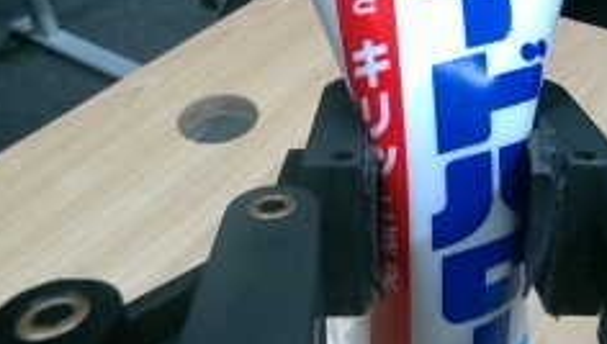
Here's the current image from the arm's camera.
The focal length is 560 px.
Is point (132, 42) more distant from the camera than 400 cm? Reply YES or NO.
NO
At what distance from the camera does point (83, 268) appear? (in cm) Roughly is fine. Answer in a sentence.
The range from the camera to point (83, 268) is 29 cm.
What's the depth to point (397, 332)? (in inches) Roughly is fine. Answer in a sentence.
Relative to the camera, point (397, 332) sits at a depth of 4 in.
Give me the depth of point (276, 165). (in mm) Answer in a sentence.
From where the picture was taken, point (276, 165) is about 328 mm away.
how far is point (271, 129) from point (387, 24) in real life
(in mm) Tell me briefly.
Straight-line distance, point (387, 24) to point (271, 129): 274 mm.
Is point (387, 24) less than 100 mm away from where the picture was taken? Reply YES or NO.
YES
